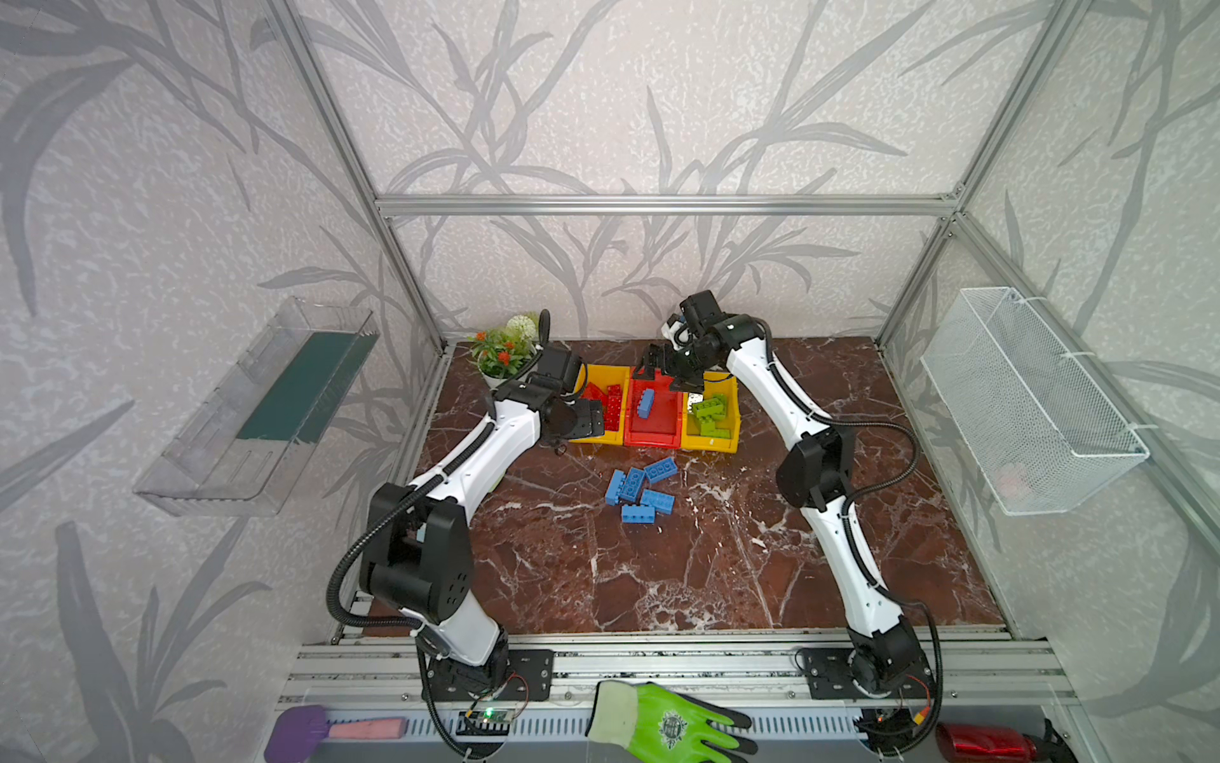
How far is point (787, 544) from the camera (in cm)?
89.3
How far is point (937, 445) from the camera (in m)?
1.073
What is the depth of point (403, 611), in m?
0.504
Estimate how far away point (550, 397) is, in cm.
63.8
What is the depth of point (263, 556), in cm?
71.0
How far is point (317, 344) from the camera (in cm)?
78.7
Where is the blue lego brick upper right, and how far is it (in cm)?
(659, 472), 96.6 cm
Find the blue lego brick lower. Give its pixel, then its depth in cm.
(638, 514), 90.6 cm
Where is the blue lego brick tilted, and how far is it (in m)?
(629, 489), 0.944 m
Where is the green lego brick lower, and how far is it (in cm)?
(710, 411), 104.3 cm
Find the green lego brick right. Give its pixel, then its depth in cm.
(708, 429), 102.8 cm
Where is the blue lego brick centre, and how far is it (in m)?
(663, 503), 0.932 m
